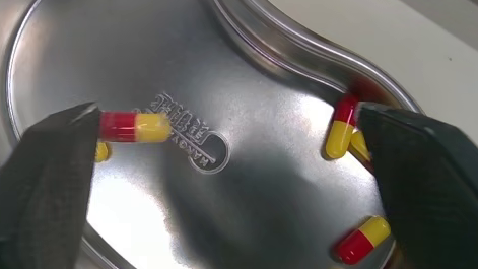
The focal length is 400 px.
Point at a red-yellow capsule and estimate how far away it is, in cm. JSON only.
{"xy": [343, 125], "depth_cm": 14.3}
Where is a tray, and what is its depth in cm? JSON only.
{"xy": [122, 8], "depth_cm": 16.6}
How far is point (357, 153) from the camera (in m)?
0.141
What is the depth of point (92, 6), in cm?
16.8
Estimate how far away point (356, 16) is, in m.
0.159
